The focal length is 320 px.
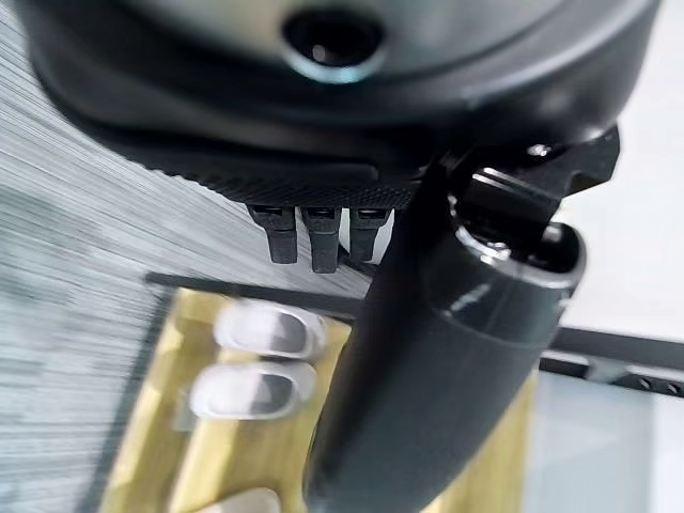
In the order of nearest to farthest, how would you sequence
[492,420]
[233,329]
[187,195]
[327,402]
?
[492,420] → [327,402] → [233,329] → [187,195]

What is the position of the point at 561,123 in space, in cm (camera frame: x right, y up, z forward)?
(3.2, 2.3, 5.1)

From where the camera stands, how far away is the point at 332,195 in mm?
79

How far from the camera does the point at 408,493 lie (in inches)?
3.00

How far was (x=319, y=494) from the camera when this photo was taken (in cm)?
8.6

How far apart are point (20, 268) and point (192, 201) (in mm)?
316

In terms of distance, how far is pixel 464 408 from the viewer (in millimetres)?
60

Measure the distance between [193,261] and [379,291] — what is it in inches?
31.11

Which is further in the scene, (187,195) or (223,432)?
(187,195)

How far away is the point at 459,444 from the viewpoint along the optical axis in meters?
0.065

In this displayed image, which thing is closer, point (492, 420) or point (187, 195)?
point (492, 420)

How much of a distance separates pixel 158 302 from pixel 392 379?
0.780 m

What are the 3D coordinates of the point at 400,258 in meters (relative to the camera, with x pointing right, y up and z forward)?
(0.008, 0.002, 0.060)

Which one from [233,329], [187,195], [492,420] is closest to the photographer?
[492,420]

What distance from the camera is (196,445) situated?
50.7 cm

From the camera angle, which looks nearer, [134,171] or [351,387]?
[351,387]

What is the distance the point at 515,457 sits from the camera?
1.566 ft

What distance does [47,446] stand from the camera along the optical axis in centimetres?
57.4

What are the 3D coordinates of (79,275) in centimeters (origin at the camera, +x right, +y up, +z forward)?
(-51.3, -1.2, 59.6)

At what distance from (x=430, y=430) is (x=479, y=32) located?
6.6 cm

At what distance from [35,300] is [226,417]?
1.289 feet

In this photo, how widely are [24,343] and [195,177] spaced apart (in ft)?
2.381

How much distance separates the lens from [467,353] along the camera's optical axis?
0.178 ft
